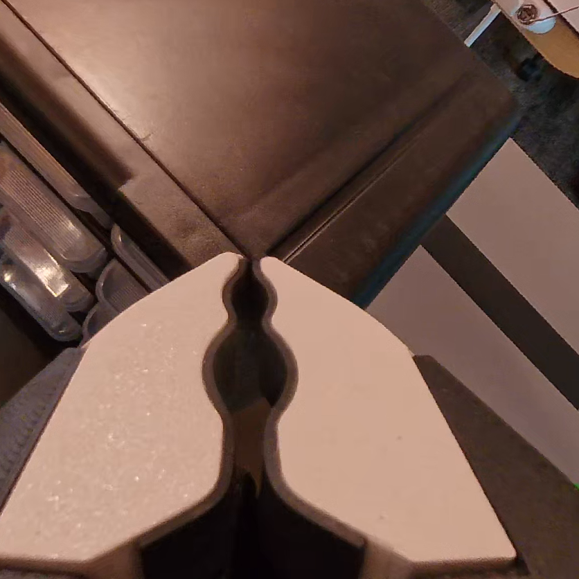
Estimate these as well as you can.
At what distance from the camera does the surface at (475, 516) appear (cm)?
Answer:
It's 7.1 cm away.
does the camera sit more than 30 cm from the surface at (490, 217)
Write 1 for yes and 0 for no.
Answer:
1
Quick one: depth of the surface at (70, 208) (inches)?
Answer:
7.8 in.
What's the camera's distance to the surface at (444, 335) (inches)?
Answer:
I'd say 17.9 in.
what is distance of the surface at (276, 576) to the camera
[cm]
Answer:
32.4 cm or so.
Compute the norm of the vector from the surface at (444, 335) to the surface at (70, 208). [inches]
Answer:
Approximately 13.1 in.
